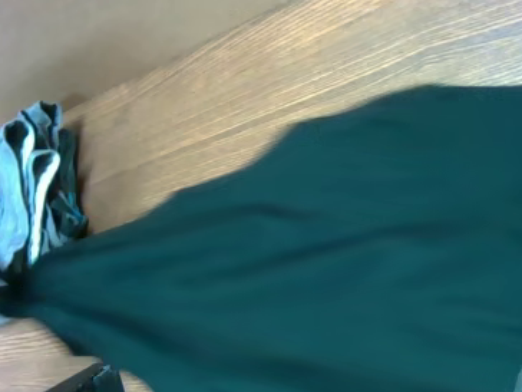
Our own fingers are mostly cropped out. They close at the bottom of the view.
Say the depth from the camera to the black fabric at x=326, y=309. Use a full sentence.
The z-distance from the camera to the black fabric at x=326, y=309 is 446 mm.
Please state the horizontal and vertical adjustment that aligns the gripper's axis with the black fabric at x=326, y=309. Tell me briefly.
Shift 7 mm right and 192 mm down.
